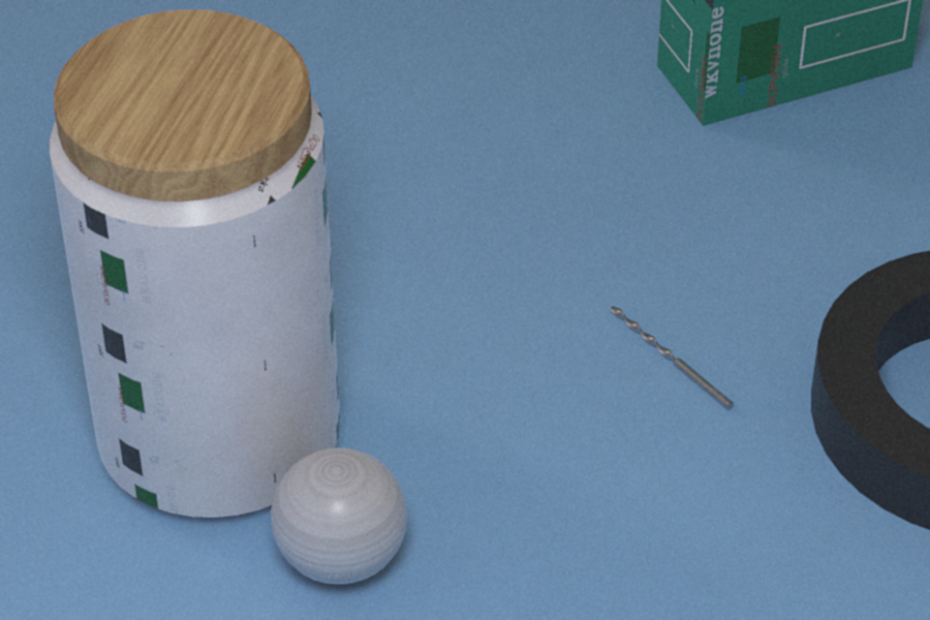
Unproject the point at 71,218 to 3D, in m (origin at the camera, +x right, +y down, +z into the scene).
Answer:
(-0.116, -0.027, 0.708)

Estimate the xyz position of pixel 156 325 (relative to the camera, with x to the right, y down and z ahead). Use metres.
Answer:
(-0.092, 0.004, 0.716)

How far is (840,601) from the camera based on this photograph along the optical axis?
29.81 inches

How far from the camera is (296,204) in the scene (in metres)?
0.704

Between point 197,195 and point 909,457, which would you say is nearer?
point 197,195

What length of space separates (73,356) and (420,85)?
0.191 metres

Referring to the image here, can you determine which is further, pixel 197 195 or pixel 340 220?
pixel 340 220

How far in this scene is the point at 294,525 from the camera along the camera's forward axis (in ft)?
2.421

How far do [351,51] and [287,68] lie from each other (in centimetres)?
25.4

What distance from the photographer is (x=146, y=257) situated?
697mm

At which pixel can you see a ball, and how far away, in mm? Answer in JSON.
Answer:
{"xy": [338, 515], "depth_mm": 733}

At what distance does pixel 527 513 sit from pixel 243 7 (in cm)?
29.5

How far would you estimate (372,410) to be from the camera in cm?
81.7

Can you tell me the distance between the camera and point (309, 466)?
74.4cm

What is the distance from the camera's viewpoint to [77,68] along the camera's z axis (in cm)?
70.7

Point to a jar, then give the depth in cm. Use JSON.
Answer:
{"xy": [199, 257], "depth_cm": 69.6}

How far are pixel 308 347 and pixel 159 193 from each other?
0.087 meters

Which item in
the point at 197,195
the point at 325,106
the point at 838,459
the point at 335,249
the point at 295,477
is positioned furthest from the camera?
the point at 325,106

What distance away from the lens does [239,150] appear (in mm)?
680
